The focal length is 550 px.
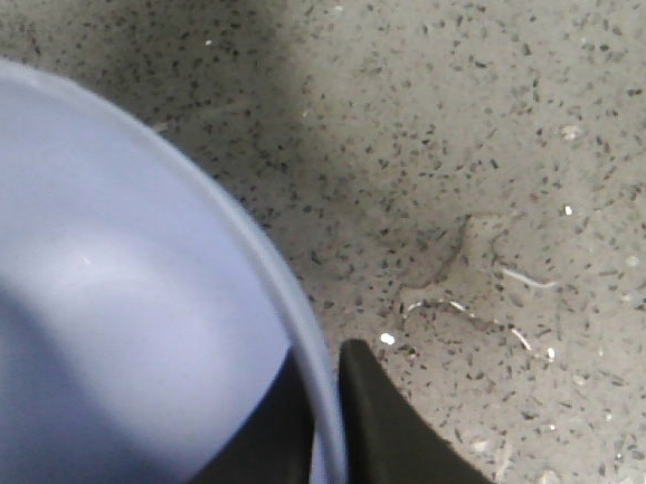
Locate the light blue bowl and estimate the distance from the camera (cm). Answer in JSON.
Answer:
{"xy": [104, 313], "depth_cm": 14.4}

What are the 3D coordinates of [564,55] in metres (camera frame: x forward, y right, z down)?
(0.153, 0.068, -0.052)

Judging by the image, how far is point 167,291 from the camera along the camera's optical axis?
13.9 centimetres

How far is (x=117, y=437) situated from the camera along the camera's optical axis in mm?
145

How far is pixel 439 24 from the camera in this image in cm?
16.1

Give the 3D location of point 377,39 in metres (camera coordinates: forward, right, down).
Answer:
(0.164, 0.016, -0.061)

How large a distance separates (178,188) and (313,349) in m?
0.05

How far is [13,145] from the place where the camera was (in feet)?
0.40

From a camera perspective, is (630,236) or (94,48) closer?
(630,236)

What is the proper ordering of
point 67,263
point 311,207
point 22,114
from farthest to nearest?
point 311,207
point 67,263
point 22,114

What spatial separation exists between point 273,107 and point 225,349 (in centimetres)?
7.6

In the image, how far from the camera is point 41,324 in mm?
146

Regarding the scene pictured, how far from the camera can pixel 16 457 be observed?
5.81 inches

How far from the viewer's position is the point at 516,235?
15.4 cm

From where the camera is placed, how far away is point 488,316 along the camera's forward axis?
0.508 feet

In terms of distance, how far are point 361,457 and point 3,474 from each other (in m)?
0.12

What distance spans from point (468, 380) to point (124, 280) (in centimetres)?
9.8

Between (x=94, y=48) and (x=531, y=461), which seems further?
(x=94, y=48)
